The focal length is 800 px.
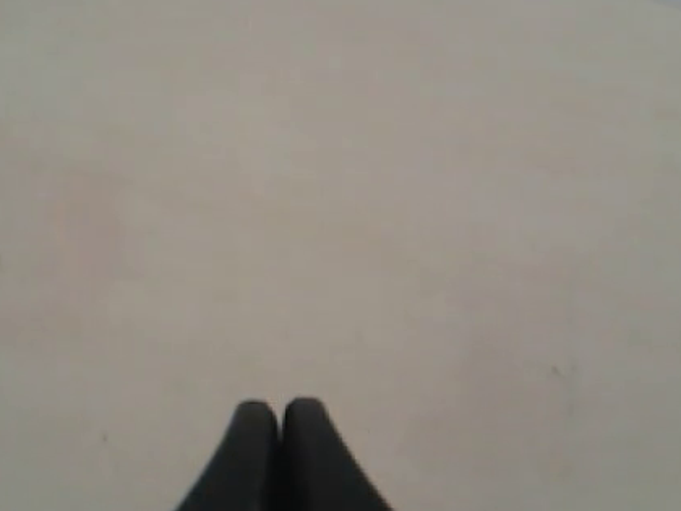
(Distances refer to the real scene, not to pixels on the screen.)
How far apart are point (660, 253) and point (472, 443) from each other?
6.64 inches

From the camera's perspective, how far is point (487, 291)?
0.44 m

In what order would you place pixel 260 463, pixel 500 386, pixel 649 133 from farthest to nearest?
pixel 649 133
pixel 500 386
pixel 260 463

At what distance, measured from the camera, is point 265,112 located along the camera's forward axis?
464 mm

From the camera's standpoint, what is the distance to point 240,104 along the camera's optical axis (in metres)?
0.46

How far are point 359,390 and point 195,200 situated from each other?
13.4cm

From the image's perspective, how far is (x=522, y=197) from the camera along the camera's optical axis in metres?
0.48

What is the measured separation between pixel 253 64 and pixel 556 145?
19.1cm

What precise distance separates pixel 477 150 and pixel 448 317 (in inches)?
4.38

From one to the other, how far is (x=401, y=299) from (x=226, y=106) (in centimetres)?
15.1

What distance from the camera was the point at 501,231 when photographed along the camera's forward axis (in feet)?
1.52

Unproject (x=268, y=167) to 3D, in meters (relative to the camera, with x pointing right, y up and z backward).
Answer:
(-0.041, 0.049, -0.448)

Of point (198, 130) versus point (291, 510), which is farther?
point (198, 130)

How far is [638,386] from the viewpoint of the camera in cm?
44.0

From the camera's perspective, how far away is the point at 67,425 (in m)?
0.37

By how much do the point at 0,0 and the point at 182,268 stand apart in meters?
0.20

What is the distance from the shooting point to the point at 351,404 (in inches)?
15.78

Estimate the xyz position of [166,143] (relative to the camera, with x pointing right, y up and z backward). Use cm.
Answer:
(-9.7, 6.3, -44.1)

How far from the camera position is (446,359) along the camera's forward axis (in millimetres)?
422

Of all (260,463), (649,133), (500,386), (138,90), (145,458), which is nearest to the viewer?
(260,463)

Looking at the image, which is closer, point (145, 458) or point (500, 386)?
point (145, 458)

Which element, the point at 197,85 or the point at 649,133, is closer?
the point at 197,85

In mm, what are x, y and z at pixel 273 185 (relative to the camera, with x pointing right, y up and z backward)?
(-38, 39, -443)
